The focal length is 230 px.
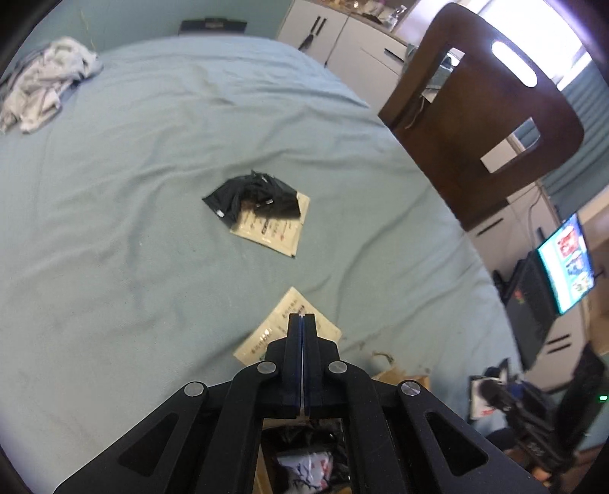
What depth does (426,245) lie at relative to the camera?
37.1cm

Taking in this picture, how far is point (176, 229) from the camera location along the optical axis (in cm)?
22.0

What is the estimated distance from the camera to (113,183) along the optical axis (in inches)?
7.98

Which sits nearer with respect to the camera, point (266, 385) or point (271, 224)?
point (266, 385)

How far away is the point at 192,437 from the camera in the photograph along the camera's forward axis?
1.71 inches

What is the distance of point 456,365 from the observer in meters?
0.298

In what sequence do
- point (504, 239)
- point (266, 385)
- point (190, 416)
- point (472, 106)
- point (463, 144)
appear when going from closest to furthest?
point (190, 416) < point (266, 385) < point (472, 106) < point (463, 144) < point (504, 239)

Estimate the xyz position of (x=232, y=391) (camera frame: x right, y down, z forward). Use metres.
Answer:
(-0.021, 0.040, 0.060)

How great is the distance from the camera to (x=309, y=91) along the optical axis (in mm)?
445

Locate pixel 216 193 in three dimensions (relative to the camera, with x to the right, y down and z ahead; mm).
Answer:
(-95, -74, 245)

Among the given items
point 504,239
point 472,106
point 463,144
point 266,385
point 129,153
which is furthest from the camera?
point 504,239

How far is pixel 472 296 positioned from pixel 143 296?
0.530 metres

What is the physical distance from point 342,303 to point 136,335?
0.219m

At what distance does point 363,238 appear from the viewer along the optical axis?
1.020ft

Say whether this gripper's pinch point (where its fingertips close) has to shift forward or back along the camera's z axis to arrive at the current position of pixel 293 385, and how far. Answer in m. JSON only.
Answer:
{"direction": "back", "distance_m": 0.060}

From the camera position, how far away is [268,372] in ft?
0.234

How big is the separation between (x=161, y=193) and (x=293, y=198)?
15.3cm

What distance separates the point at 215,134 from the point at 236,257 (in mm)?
195

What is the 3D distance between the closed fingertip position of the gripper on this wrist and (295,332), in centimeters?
2.8

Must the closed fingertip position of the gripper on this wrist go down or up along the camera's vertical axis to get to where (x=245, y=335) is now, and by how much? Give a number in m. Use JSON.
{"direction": "down", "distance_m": 0.037}

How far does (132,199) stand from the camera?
0.208 metres

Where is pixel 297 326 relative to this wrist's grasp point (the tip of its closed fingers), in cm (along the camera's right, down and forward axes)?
(-0.2, -0.3, -2.3)

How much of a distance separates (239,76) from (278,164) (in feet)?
0.946

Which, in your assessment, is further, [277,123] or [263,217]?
[277,123]

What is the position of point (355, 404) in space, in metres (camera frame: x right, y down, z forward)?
(0.015, 0.040, 0.055)

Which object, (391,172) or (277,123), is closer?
(277,123)

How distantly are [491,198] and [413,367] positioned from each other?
45.6 cm
